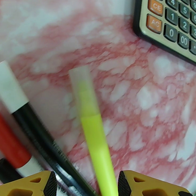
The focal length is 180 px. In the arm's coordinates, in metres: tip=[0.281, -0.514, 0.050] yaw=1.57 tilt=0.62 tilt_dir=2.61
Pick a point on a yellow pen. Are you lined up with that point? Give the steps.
Yellow pen: pixel (94, 139)
Going straight down, the gripper lands at: (63, 158)
Offset right in the image ≈ 0.023 m
Offset up in the image ≈ 0.012 m
Image right, in the arm's axes = (cos(yaw), sin(yaw)) = (cos(1.57), sin(1.57)) = (0.001, 1.000)
Image up, in the arm's axes = (-sin(yaw), cos(yaw)) = (-1.000, 0.001)
Move = offset right × image right + offset up × image up = 0.023 × (0.001, 1.000) + 0.012 × (-1.000, 0.001) = (-0.012, 0.023) m
New position = tip + move = (0.281, -0.514) + (-0.012, 0.023) = (0.269, -0.491) m
Length of the move = √((-0.012)² + 0.023²) = 0.026 m
Lined up (within 0.02 m)? 0.026 ≥ 0.02, so no
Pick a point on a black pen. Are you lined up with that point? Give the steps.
Black pen: pixel (46, 139)
Going straight down, the gripper lands at: (63, 158)
Offset right in the image ≈ -0.012 m
Offset up in the image ≈ 0.015 m
Image right, in the arm's axes = (cos(yaw), sin(yaw)) = (cos(1.57), sin(1.57)) = (0.001, 1.000)
Image up, in the arm's axes = (-sin(yaw), cos(yaw)) = (-1.000, 0.001)
Move = offset right × image right + offset up × image up = -0.012 × (0.001, 1.000) + 0.015 × (-1.000, 0.001) = (-0.015, -0.012) m
New position = tip + move = (0.281, -0.514) + (-0.015, -0.012) = (0.266, -0.526) m
Length of the move = √((-0.015)² + (-0.012)²) = 0.019 m
Lined up (within 0.02 m)? 0.019 < 0.02, so yes
